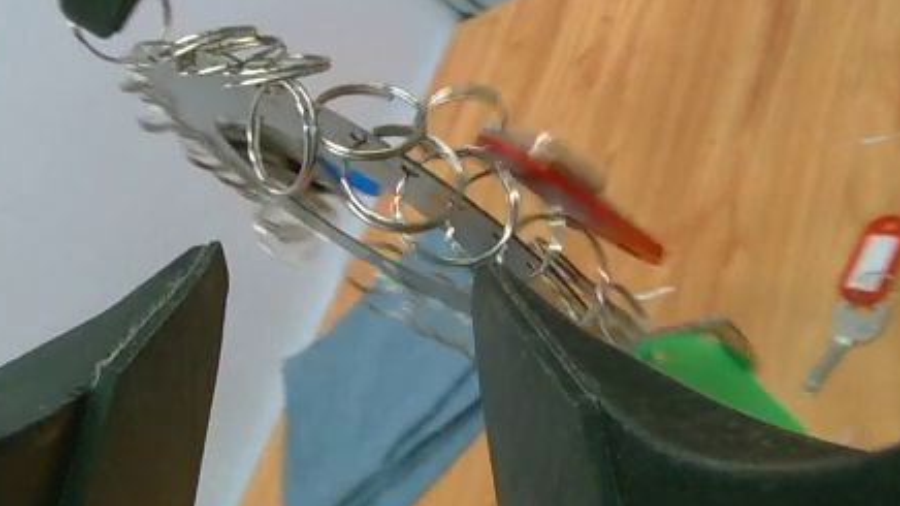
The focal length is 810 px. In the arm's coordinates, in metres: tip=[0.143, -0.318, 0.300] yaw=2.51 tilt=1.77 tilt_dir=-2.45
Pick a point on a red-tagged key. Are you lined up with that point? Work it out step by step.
Red-tagged key: at (884, 242)
Where the gripper would land if it went straight down: below the picture
Gap right in the picture: about 0.058 m
Gap up in the picture: about 0.190 m
Picture right, in the arm's axes = (cos(yaw), sin(yaw)) = (cos(2.51), sin(2.51)) = (-0.807, 0.590)
Picture up, in the arm's axes = (-sin(yaw), cos(yaw)) = (-0.590, -0.807)
Move = gap right * picture right + gap up * picture up = 0.058 * (-0.807, 0.590) + 0.190 * (-0.590, -0.807) = (-0.159, -0.119) m
Target = tip + move = (0.143, -0.318) + (-0.159, -0.119) = (-0.016, -0.437) m
Length of the move = sqrt((-0.159)^2 + (-0.119)^2) = 0.199 m
Lined up (within 0.02 m)? 0.199 >= 0.02, so no
